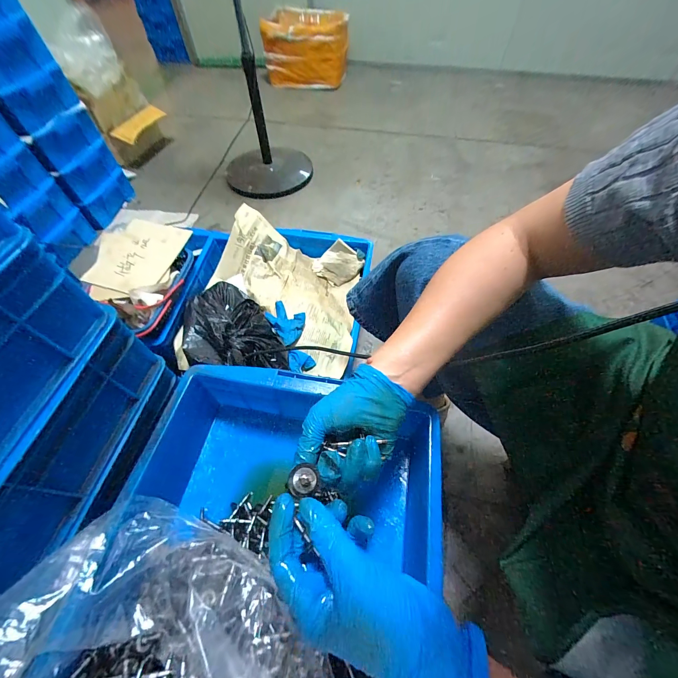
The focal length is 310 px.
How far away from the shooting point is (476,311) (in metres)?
0.293

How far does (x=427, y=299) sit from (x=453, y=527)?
1.757 ft

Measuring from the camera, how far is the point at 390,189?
119.9 centimetres

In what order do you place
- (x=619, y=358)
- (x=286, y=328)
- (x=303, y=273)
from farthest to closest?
(x=303, y=273)
(x=286, y=328)
(x=619, y=358)

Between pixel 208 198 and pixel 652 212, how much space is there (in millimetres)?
1224

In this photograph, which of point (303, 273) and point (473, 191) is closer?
point (303, 273)

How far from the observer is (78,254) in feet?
3.060

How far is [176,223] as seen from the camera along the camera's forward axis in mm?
1086

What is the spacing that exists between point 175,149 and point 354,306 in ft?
4.040

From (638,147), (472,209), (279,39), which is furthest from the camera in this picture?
(279,39)

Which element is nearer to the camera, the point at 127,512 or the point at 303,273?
the point at 127,512

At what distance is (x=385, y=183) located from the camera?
1.221m

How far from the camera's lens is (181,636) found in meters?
0.321

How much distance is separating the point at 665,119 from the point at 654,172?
35 mm

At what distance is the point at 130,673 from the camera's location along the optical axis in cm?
28.6

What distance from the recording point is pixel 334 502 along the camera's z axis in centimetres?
23.3

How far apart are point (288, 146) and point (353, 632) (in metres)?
1.481

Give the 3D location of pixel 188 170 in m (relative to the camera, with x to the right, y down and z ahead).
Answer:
(-0.629, -0.706, 1.292)

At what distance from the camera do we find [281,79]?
1.442 m

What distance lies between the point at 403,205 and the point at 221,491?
106.8 cm

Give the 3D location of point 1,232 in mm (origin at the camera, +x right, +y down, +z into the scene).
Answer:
(-281, -88, 257)

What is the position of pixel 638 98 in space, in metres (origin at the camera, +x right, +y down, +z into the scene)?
(1.107, -0.891, 1.143)

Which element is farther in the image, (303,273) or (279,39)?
(279,39)
